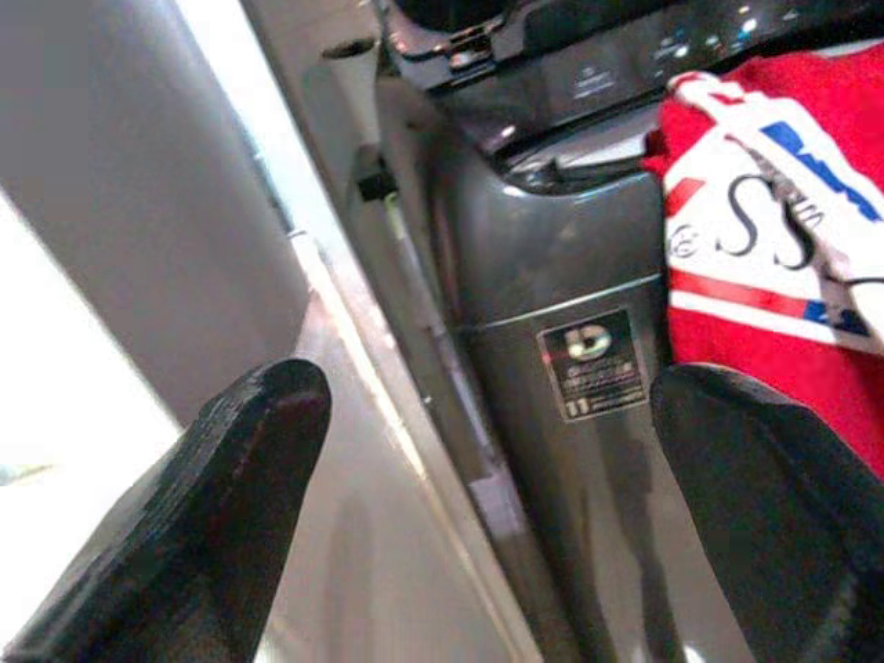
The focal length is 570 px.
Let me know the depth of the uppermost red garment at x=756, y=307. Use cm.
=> 28.5 centimeters from the camera.
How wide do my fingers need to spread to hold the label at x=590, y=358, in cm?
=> Somewhere near 5.3 centimeters.
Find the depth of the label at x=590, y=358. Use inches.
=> The camera is 13.2 inches from the label at x=590, y=358.
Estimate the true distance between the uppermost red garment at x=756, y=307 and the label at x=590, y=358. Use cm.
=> About 9.2 centimeters, straight-line.
